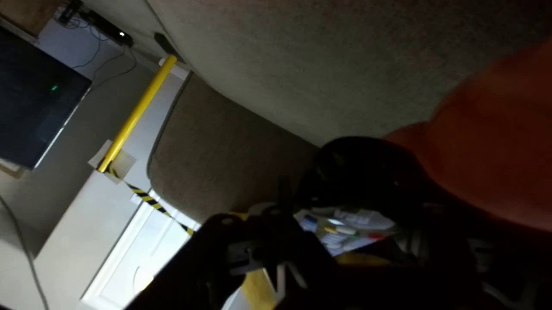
Work out how far the surface at (472, 12) is from the camera's viewpoint. Measure in m. Answer in a sentence.
From the lens, the surface at (472, 12) is about 0.13 meters away.
Could you work out the distance between the surface at (108, 147) and the surface at (440, 81) in m? Answer in a sentence.
As the crow flies, the surface at (108, 147) to the surface at (440, 81) is 2.34 meters.
Tell me how far into the scene the surface at (40, 243) sits, measured from the camera. Measure in m. Answer in a sentence.
Measured from the camera, the surface at (40, 243) is 2.77 meters away.
More than 0.25 meters between the camera and the surface at (440, 81)? (Y/N)
N.
closer to camera: the surface at (159, 63) or the surface at (108, 147)? Answer in a sentence.
In the depth comparison of the surface at (159, 63) and the surface at (108, 147), the closer one is the surface at (108, 147).
For this image, determine the depth of the surface at (26, 219). Measure in m. Answer in a sentence.
Measured from the camera, the surface at (26, 219) is 2.74 meters away.
